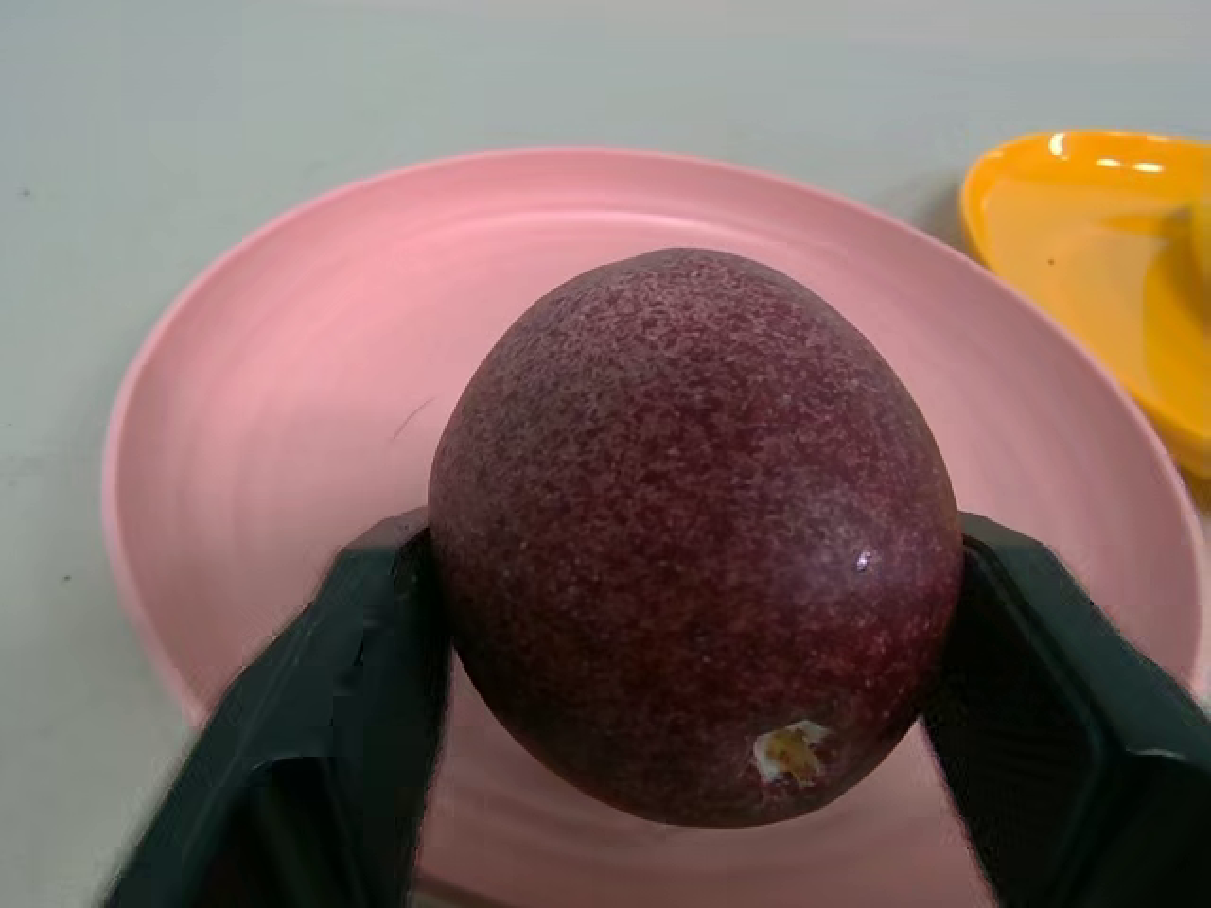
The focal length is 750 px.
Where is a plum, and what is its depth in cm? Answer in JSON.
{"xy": [695, 515], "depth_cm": 6.8}
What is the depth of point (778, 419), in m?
0.071
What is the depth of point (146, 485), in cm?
13.0
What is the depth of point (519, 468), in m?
0.075
